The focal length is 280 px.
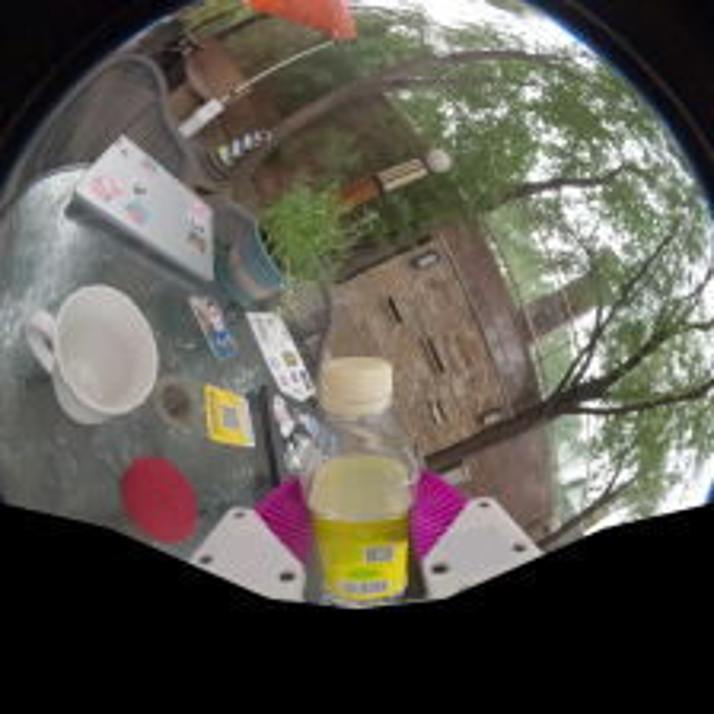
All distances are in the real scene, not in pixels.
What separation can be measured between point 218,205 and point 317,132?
257.1 cm

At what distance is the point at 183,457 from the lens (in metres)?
0.243

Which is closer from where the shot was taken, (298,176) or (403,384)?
(298,176)

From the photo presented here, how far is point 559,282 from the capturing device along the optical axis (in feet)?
8.782

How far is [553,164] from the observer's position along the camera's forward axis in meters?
2.031

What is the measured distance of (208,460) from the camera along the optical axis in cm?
27.7

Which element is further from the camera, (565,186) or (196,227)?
(565,186)

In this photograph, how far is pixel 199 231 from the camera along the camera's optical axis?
0.400 meters

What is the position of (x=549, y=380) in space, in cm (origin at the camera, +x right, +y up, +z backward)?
(246.1, -32.8, -295.8)

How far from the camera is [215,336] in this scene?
39.6 centimetres

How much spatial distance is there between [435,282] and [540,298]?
4.487 feet

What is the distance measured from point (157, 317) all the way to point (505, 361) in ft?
10.859

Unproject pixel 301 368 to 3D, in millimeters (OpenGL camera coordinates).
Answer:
(-139, -31, -662)

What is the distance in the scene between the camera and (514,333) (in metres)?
2.868

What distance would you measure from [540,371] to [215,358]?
357.2 cm

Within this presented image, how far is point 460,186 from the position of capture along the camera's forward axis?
2.123 m

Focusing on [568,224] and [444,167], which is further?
[568,224]
